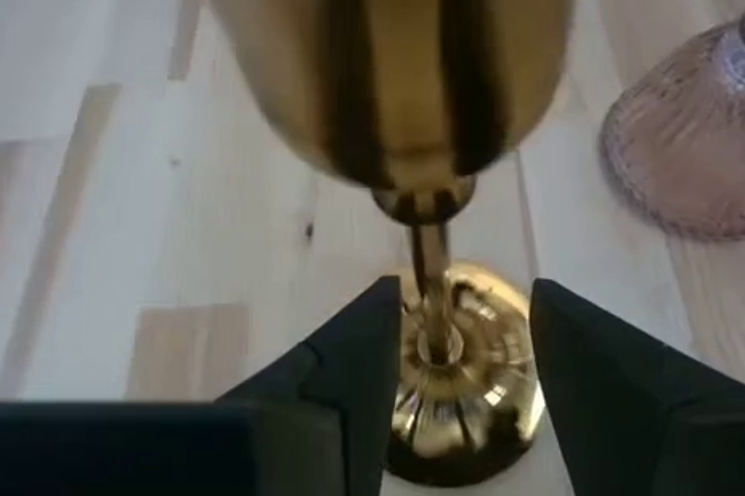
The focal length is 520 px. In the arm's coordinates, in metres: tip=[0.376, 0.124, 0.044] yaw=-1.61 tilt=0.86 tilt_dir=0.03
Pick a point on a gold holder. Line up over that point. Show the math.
Gold holder: pixel (469, 394)
Spot straight below the gripper: (469, 298)
Error right in the image ≈ 0.000 m
Error up in the image ≈ -0.012 m
Image right, in the arm's axes = (cos(yaw), sin(yaw)) = (cos(-1.61), sin(-1.61)) = (-0.039, -0.999)
Image up, in the arm's axes = (-sin(yaw), cos(yaw)) = (0.999, -0.039)
Move = error right × image right + error up × image up = 0.000 × (-0.039, -0.999) + (-0.012) × (0.999, -0.039) = (-0.012, 0.000) m
Goal = tip + move = (0.376, 0.124) + (-0.012, 0.000) = (0.364, 0.124) m
Length of the move = √((-0.012)² + 0.000²) = 0.012 m
Lined up before moving (within 0.02 m)? 0.012 < 0.02, so yes
